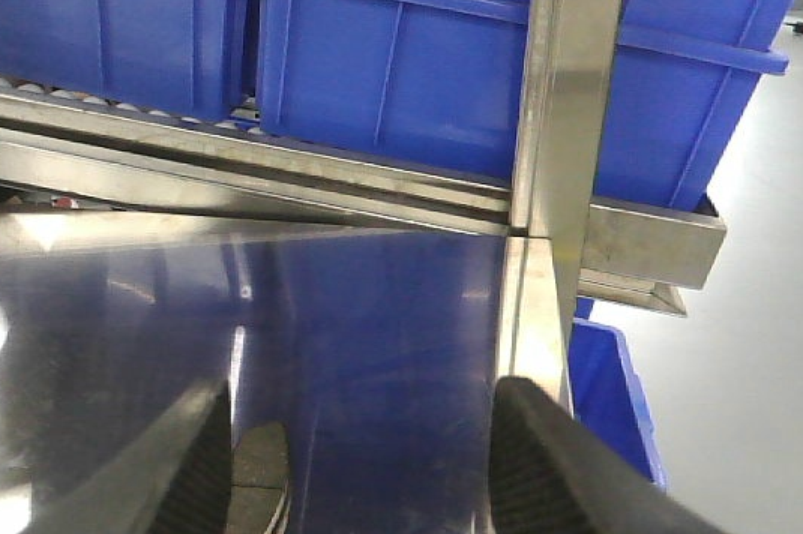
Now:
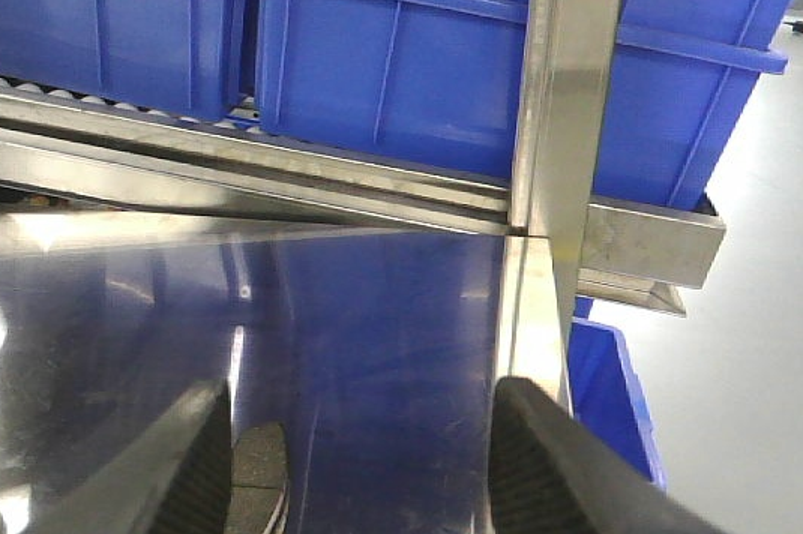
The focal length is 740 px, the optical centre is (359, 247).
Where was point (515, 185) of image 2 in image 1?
[516, 185]
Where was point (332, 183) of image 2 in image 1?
[333, 184]
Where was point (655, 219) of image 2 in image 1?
[655, 220]
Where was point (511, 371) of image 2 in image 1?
[511, 371]
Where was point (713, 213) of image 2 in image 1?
[714, 214]
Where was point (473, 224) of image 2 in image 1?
[473, 224]
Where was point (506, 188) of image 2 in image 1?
[506, 188]
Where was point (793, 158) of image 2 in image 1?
[794, 159]
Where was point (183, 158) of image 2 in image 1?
[184, 158]
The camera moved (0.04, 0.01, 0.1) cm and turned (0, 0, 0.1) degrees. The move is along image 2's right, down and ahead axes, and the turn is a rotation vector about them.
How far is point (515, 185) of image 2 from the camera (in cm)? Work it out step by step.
Match in image 1: (516, 185)
Lens distortion: small
Corrected for the turn = (516, 185) rotated by (0, 0, -0.1) degrees = (516, 185)
Disparity in x = 516 - 515 = 1 px, too small to triangulate
Depth ~ 64.8 cm
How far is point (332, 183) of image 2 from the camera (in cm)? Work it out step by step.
Match in image 1: (333, 184)
Lens distortion: small
Corrected for the turn = (333, 184) rotated by (0, 0, -0.1) degrees = (333, 184)
Disparity in x = 333 - 332 = 1 px, too small to triangulate
Depth ~ 72.5 cm
